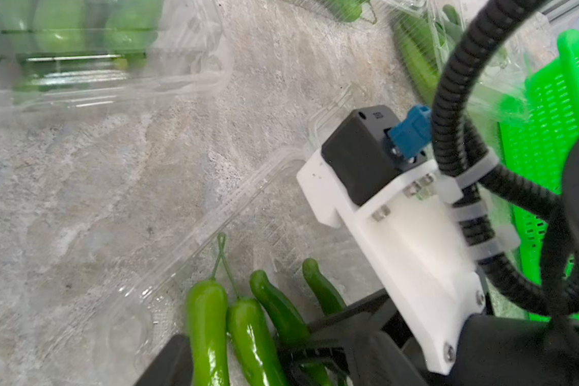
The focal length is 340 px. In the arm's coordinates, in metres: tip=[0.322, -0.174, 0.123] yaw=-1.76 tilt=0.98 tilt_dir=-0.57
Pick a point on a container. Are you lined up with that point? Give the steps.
Container: at (62, 55)
Where the gripper would land, going straight down: (190, 331)
Error right in the picture ≈ -0.079 m
Error up in the picture ≈ 0.112 m
Picture right, in the arm's axes = (cos(yaw), sin(yaw)) = (cos(-1.76), sin(-1.76)) = (-0.188, -0.982)
Picture up, in the arm's axes = (-sin(yaw), cos(yaw)) = (0.982, -0.188)
Move = error right × picture right + error up × picture up = -0.079 × (-0.188, -0.982) + 0.112 × (0.982, -0.188) = (0.125, 0.057) m
New position = tip + move = (0.322, -0.174) + (0.125, 0.057) = (0.447, -0.117) m
Distance to move = √(0.125² + 0.057²) = 0.137 m
Lined up (within 0.02 m)? 0.137 ≥ 0.02, so no
